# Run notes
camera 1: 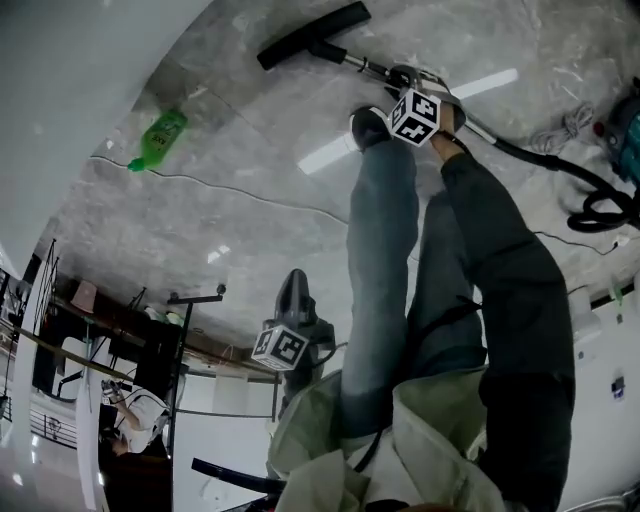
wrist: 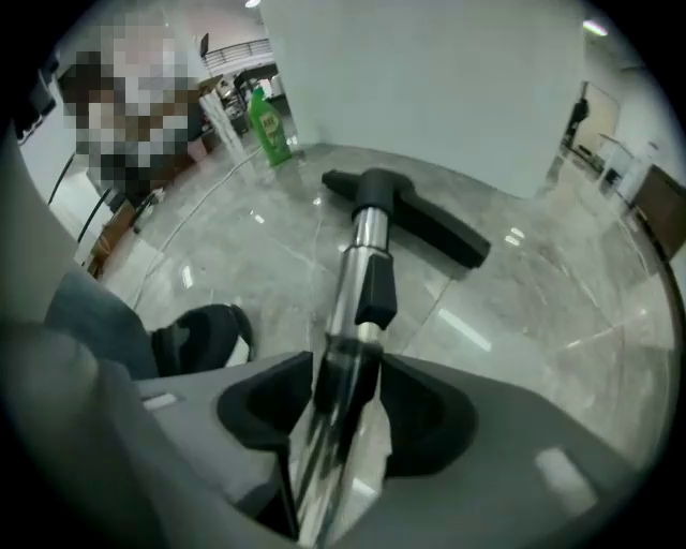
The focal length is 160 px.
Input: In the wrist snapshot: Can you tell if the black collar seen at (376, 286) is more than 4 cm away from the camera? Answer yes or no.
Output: Yes
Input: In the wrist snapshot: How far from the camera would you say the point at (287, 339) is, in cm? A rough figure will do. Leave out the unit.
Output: 15
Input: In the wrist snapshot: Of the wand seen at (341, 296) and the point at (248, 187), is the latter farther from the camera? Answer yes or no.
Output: Yes
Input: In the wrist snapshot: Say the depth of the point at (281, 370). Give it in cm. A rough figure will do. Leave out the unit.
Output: 6
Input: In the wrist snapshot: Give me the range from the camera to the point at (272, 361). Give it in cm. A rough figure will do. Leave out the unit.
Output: 7
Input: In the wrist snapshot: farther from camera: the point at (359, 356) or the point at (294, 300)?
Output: point at (294, 300)
